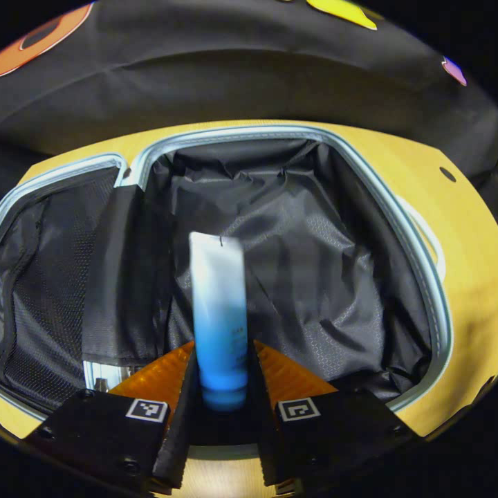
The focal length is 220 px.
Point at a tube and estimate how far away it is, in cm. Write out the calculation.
Position in the image: (218, 311)
Opposite edges: (193, 322), (246, 320)
Size in the image = √((246 − 193)² + (322 − 320)²) = 53 px
Real size ≈ 2.9 cm
Depth = focal length × real size ÷ size in the image = 220 × 2.9 ÷ 53 = 12.0 cm
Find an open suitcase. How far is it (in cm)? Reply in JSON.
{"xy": [409, 228], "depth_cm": 14.0}
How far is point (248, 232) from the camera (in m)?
0.222
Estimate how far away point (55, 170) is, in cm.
20.5
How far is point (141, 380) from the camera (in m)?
0.087
